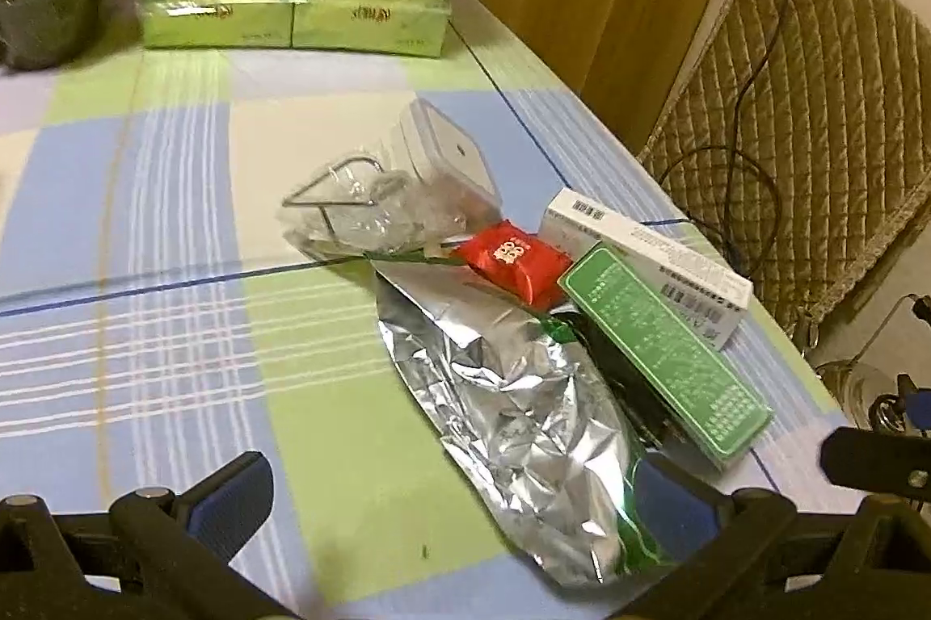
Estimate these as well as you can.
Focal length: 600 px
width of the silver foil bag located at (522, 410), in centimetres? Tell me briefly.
Measured across, the silver foil bag located at (522, 410) comes to 6.9 cm.

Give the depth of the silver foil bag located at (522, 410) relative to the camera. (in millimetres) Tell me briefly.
From the lens, the silver foil bag located at (522, 410) is about 237 mm away.

